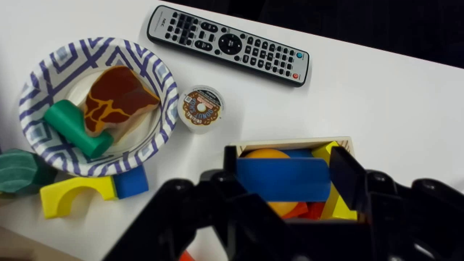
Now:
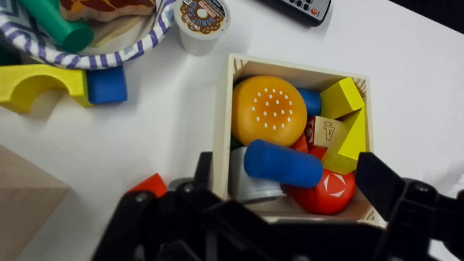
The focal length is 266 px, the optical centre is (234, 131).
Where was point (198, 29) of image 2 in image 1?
[200, 122]
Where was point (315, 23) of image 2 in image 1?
[298, 85]
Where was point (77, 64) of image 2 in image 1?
[106, 173]
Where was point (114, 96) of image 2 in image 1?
[137, 189]
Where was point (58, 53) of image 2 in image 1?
[90, 166]
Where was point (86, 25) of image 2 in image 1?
[107, 135]
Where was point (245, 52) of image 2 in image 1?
[241, 124]
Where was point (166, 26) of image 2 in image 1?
[173, 122]
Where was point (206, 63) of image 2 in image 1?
[209, 139]
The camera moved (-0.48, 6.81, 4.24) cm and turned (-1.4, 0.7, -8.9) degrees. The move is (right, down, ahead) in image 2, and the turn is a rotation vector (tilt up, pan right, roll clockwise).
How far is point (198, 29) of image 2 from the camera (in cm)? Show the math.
Match in image 1: (200, 122)
Lens distortion: small
With the camera's turn undone = (200, 122) rotated by (1.4, -0.7, 8.9) degrees = (199, 110)
Parallax in y = 110 - 29 = 81 px
Pixels from centre = 110 - 131 = -21 px
Depth = (focal length × move down - pixels from centre × move ahead) / parallax = (266 × 6.81 - (-21) × 4.24) / 81 = (1811.46 - (-89.04)) / 81 = 1900.5 / 81 = 23.5 cm
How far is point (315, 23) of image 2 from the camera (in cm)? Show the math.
Match in image 1: (298, 85)
Lens distortion: small
With the camera's turn undone = (298, 85) rotated by (1.4, -0.7, 8.9) degrees = (302, 89)
Parallax in y = 89 - 23 = 66 px
Pixels from centre = 89 - 131 = -42 px
Depth = (focal length × move down - pixels from centre × move ahead) / parallax = (266 × 6.81 - (-42) × 4.24) / 66 = (1811.46 - (-178.08)) / 66 = 1989.54 / 66 = 30.1 cm
